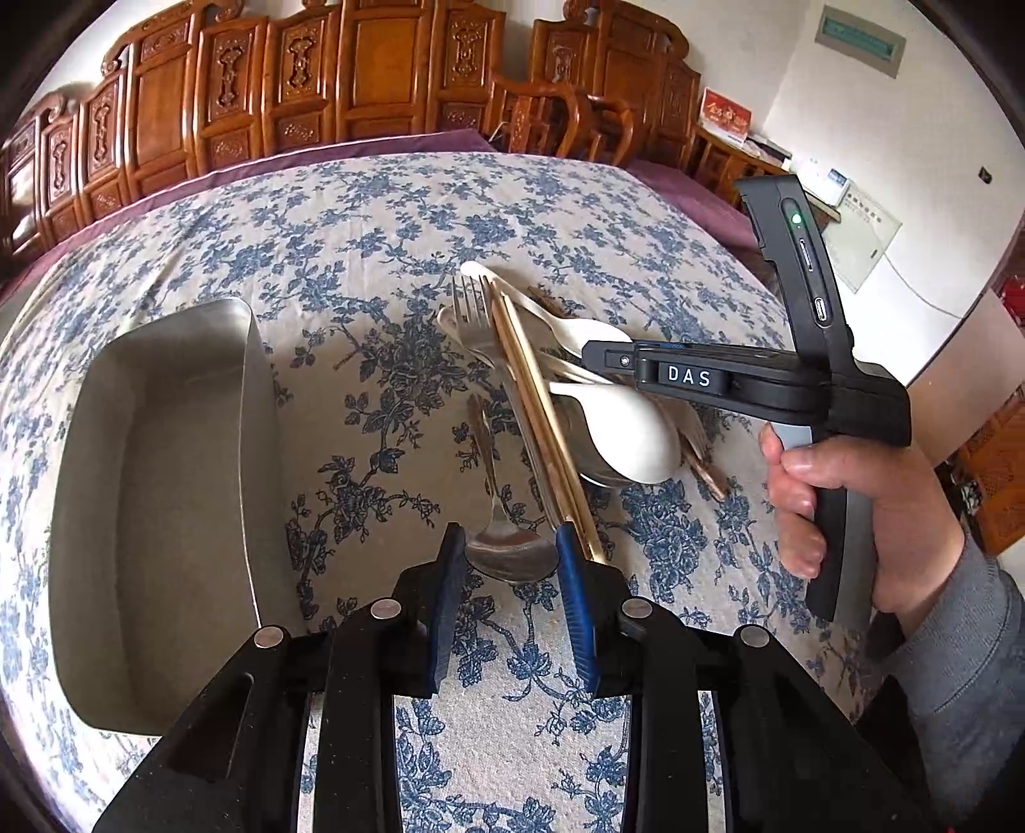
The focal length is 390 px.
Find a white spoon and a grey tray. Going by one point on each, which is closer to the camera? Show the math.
White spoon: pixel (635, 435), depth ≈ 19.1 cm
Grey tray: pixel (179, 507), depth ≈ 15.1 cm
Compare the depths: 15.1 < 19.1
Answer: grey tray
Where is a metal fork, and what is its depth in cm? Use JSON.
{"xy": [475, 328], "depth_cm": 25.9}
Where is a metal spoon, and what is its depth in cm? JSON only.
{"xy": [510, 553], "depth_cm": 17.5}
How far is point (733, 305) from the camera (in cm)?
36.2
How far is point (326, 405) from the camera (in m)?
0.205
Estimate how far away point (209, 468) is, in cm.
16.7
